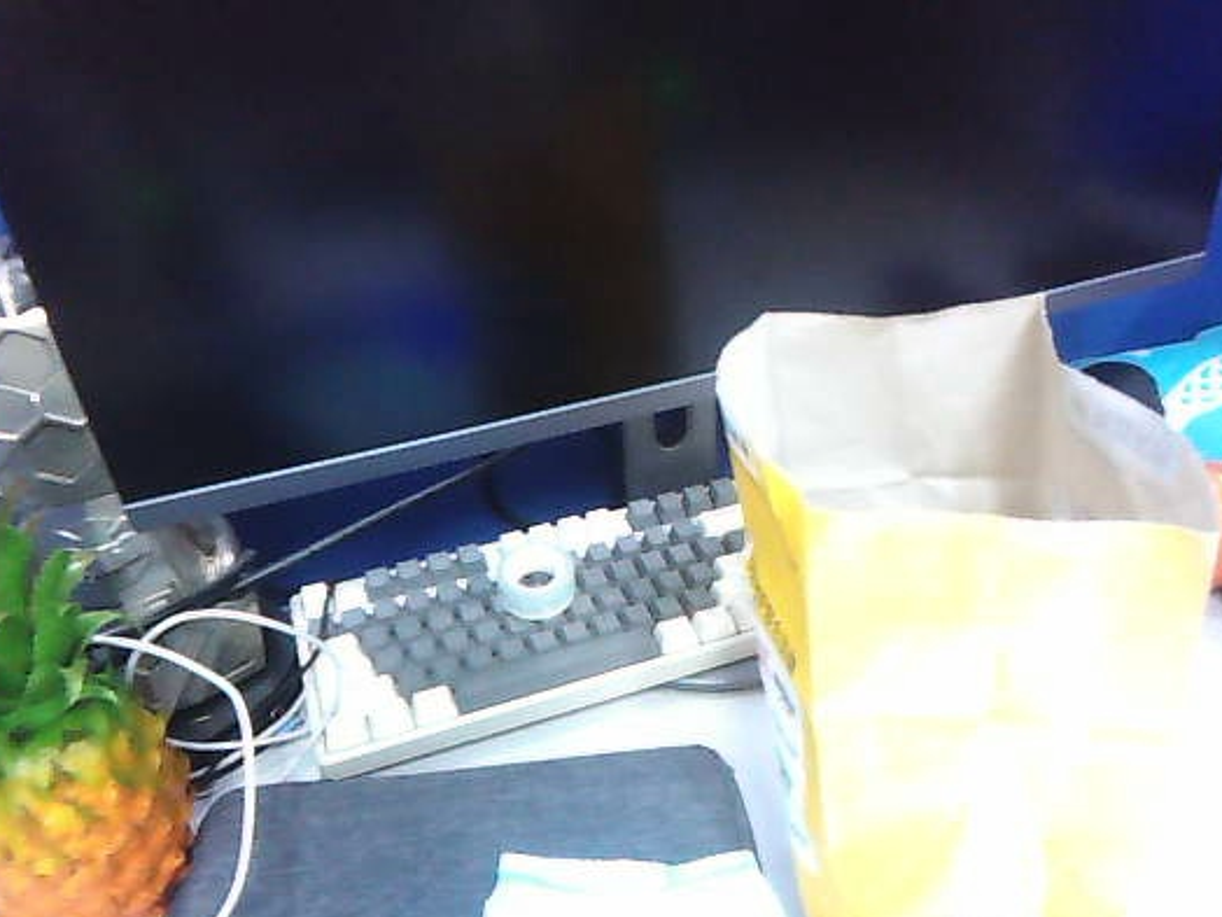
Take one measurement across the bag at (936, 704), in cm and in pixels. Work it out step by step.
Real size: about 12.6 cm
Edge pixels: (779, 728), (1188, 667)
Apparent size = sqrt((1188 - 779)^2 + (728 - 667)^2) = 414 px
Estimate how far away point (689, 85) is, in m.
0.467
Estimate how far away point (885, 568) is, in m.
0.276
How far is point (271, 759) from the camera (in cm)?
57.8
